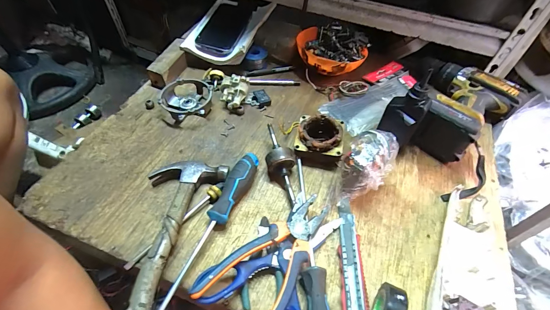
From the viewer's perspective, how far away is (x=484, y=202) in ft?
1.290

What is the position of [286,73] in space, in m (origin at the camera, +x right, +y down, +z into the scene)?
(0.024, -0.174, 0.588)

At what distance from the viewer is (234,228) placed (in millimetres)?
374

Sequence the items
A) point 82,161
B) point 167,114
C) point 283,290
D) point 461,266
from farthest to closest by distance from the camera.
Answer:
point 167,114 → point 82,161 → point 461,266 → point 283,290

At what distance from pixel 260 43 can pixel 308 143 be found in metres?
0.287

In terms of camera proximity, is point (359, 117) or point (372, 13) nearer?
point (359, 117)

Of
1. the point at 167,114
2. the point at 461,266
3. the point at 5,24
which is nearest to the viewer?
the point at 461,266

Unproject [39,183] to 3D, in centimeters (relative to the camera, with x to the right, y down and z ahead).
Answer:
(-34.7, 4.2, 40.6)

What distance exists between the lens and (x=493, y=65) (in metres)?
0.579

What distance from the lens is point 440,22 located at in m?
0.569

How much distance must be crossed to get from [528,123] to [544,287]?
0.895ft

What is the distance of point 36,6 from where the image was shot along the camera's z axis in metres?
1.042

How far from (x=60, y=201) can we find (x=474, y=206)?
0.588 meters

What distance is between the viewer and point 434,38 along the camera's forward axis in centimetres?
59.4

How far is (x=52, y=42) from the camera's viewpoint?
3.515 feet

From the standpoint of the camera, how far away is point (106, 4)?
3.052ft

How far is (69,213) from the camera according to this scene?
0.378 meters

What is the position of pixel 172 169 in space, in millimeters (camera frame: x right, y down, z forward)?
(-150, 21, 404)

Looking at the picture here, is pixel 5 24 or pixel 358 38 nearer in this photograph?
pixel 358 38

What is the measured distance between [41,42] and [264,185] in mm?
1211

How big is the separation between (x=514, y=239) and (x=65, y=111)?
47.99 inches

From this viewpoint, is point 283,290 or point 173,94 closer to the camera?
point 283,290

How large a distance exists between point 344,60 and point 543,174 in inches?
16.23
